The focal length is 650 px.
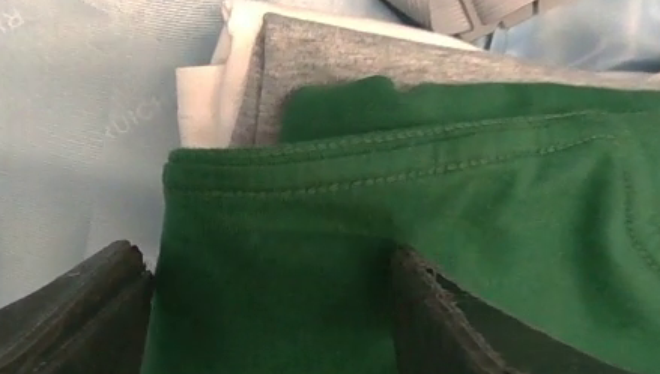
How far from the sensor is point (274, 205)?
131 mm

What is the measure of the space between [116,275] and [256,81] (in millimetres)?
59

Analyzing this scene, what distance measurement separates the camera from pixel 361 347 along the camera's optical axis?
14.8 centimetres

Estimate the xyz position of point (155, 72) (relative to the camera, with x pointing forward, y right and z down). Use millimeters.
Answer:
(210, -57, -37)

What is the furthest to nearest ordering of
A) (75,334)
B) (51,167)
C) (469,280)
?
(51,167) → (469,280) → (75,334)

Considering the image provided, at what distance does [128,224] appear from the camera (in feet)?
0.710

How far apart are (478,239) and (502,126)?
26 mm

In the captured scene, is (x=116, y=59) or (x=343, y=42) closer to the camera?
(x=343, y=42)

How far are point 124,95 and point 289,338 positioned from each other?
0.109m

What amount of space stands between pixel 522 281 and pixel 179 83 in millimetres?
95

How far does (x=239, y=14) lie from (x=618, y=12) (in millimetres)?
155

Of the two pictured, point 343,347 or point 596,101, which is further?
point 596,101

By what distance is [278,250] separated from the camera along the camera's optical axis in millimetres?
135

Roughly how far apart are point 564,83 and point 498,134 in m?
0.038

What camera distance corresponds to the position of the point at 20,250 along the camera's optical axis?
0.678 ft

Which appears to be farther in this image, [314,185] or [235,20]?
[235,20]

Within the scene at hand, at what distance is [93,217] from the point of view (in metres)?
0.213

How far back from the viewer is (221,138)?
156mm

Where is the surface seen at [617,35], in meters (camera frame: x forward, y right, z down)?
(0.245, 0.105, -0.056)

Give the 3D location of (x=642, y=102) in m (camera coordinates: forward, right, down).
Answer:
(0.174, 0.081, -0.022)

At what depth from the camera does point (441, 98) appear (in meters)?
0.150

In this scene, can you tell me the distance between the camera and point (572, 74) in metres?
0.186

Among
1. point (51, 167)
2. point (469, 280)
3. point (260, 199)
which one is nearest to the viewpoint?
point (260, 199)
